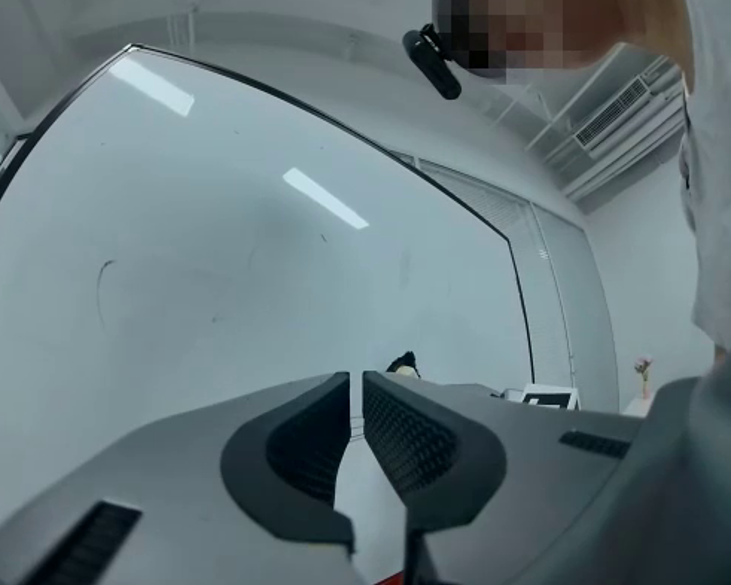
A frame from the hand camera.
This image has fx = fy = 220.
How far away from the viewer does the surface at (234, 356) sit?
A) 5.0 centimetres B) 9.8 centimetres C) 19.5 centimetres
C) 19.5 centimetres
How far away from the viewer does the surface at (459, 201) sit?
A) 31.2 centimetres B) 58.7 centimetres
B) 58.7 centimetres
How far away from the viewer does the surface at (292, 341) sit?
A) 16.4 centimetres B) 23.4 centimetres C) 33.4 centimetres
B) 23.4 centimetres
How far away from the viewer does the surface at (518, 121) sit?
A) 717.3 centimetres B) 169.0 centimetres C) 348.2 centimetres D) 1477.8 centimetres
B) 169.0 centimetres
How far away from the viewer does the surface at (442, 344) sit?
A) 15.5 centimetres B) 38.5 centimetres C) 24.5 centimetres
B) 38.5 centimetres
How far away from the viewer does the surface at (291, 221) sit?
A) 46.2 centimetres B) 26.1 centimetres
B) 26.1 centimetres
